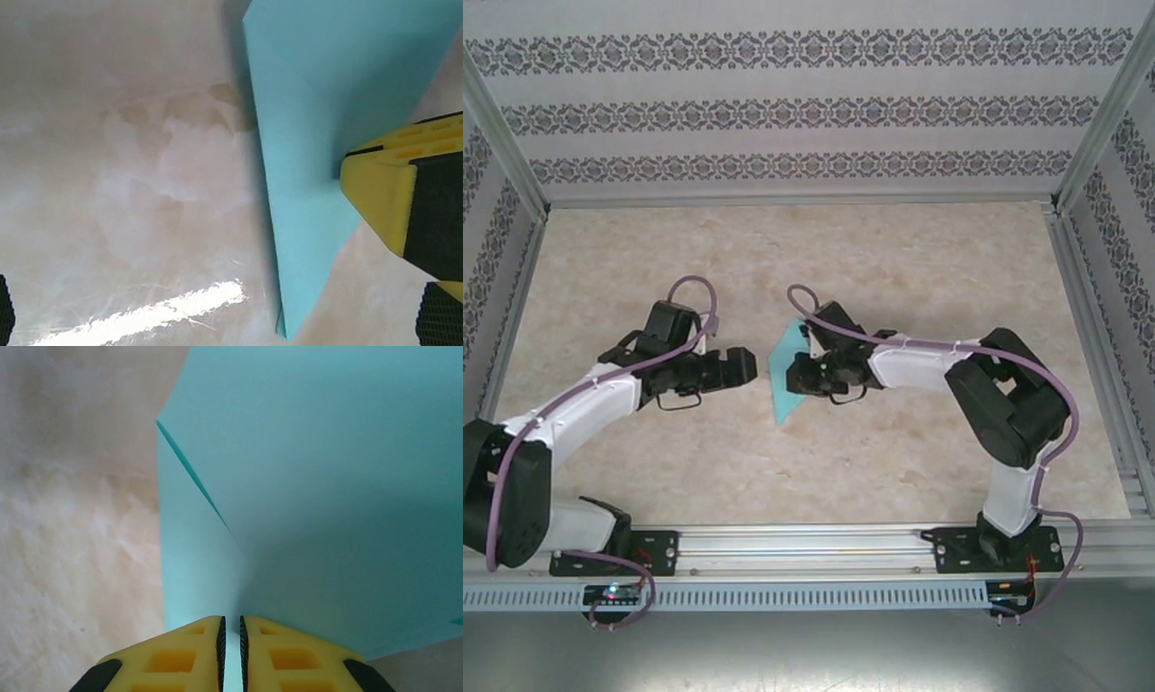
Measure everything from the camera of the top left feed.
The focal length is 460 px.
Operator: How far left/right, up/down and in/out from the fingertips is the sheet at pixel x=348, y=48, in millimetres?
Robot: 57 mm right / 18 mm up / 125 mm forward
